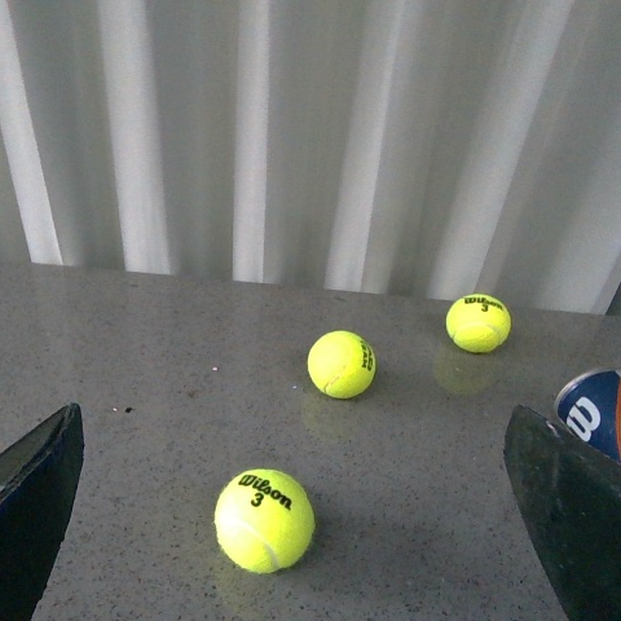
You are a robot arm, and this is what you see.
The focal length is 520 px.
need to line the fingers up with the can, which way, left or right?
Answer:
right
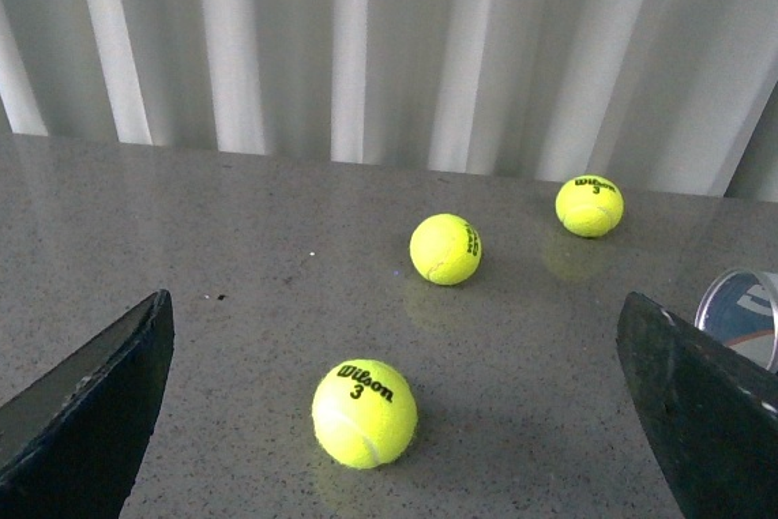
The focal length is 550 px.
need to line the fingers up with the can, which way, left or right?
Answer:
right
